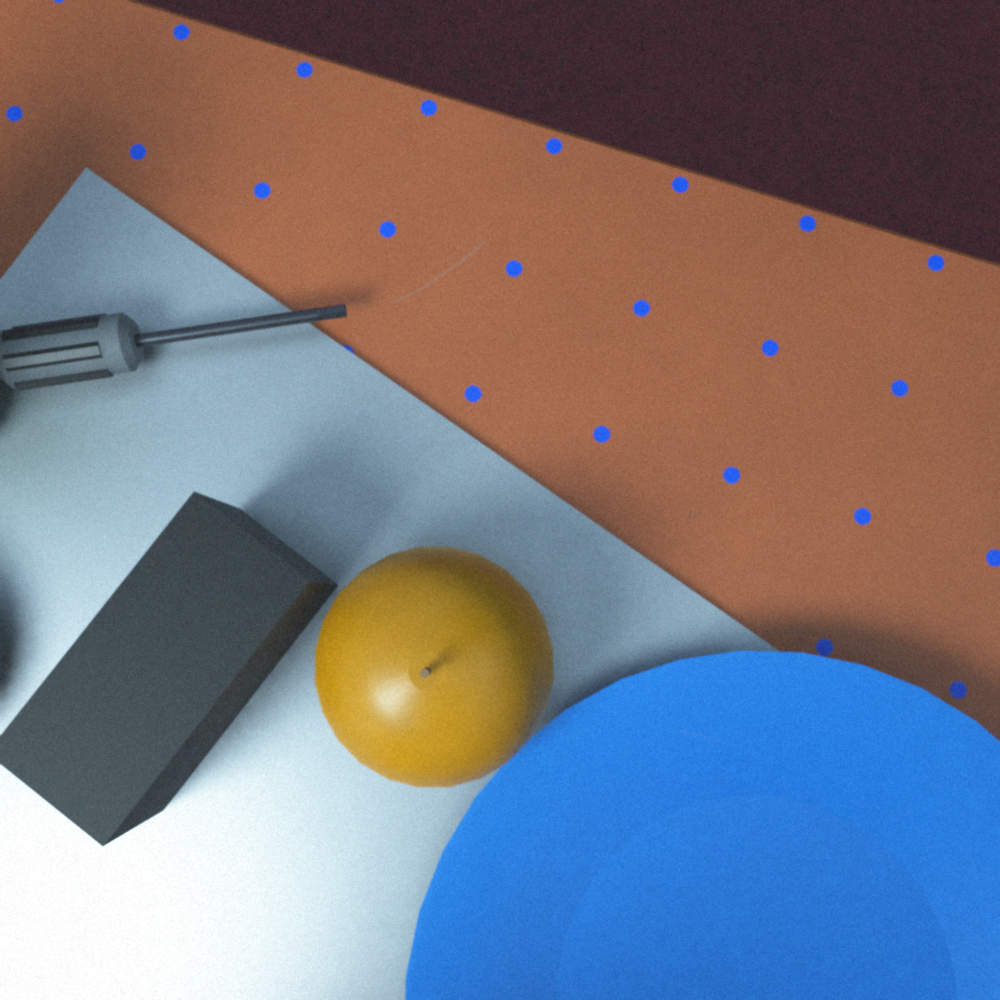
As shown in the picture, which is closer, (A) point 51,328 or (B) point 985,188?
(A) point 51,328

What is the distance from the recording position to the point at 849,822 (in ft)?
1.26

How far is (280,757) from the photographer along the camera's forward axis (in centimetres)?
39.2

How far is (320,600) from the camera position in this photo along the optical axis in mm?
384

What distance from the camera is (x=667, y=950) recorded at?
38.1 centimetres

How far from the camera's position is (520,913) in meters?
0.38

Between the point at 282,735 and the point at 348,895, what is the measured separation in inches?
2.38

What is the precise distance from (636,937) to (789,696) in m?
0.10

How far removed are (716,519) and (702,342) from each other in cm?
6.6

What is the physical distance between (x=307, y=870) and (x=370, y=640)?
0.363 ft

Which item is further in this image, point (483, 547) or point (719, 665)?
point (483, 547)

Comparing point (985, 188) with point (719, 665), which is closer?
point (719, 665)

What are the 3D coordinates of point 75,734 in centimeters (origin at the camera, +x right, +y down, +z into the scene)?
(-12.9, 7.1, 33.5)

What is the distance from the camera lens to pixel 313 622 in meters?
0.40

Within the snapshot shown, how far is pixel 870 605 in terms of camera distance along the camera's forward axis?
39.8cm

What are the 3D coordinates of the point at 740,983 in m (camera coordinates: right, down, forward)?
(0.083, 0.167, 0.380)

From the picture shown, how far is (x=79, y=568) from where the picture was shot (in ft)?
1.31

